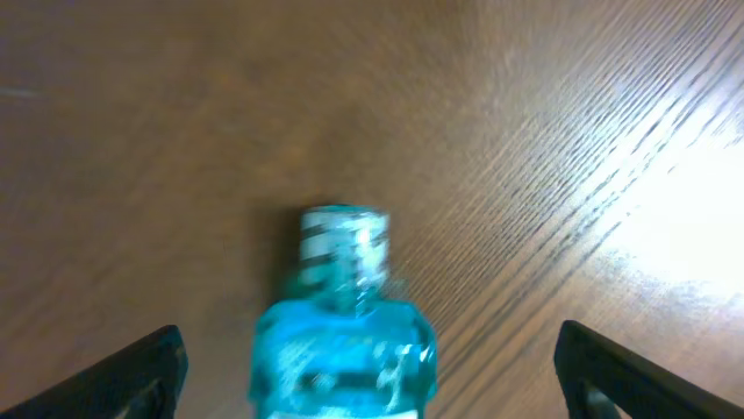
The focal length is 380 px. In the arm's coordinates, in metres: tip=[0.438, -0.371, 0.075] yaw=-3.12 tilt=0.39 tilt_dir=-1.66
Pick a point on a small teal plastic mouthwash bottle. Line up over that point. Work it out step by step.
Small teal plastic mouthwash bottle: at (344, 345)
Spot straight below the gripper: (364, 293)
Gap right in the image ~ -0.007 m
Gap up in the image ~ -0.019 m
Image right, in the arm's axes = (cos(yaw), sin(yaw)) = (cos(-3.12), sin(-3.12)) = (-1.000, -0.022)
Image up, in the arm's axes = (-sin(yaw), cos(yaw)) = (0.022, -1.000)
Move = gap right * image right + gap up * image up = -0.007 * (-1.000, -0.022) + (-0.019) * (0.022, -1.000) = (0.007, 0.019) m
New position = tip + move = (0.438, -0.371) + (0.007, 0.019) = (0.445, -0.352) m
Distance to move = sqrt(0.007**2 + 0.019**2) = 0.02025 m
Lined up before the move (within 0.02 m)? 0.02025 >= 0.02, so no
